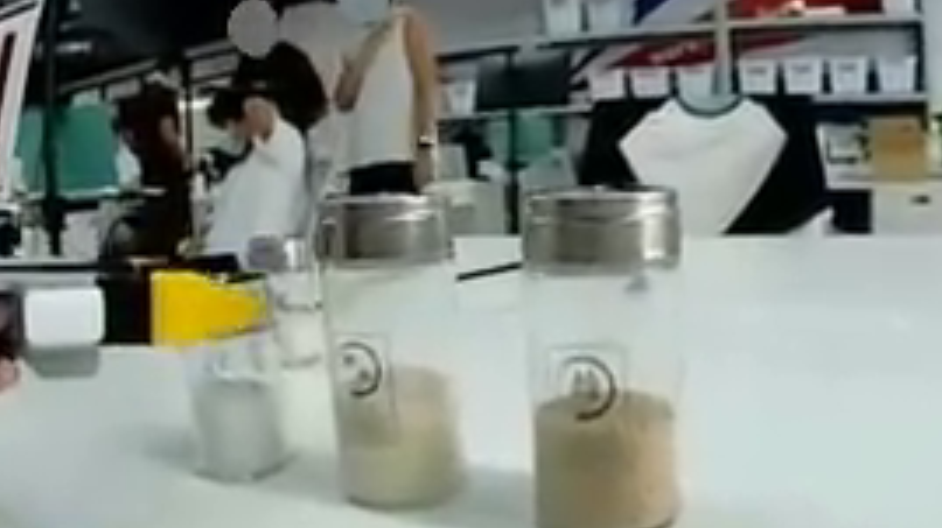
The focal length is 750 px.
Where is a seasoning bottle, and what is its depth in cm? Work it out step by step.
Pixel: (597, 243)
Edges: (530, 365), (681, 365)
Size in pixels = 681 - 530 = 151 px
Actual size ≈ 5.0 cm
Depth = focal length · actual size / size in pixels = 750 · 5.0 / 151 = 24.8 cm
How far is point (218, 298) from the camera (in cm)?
27.3
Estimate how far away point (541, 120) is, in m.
4.24
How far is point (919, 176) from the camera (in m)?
2.73
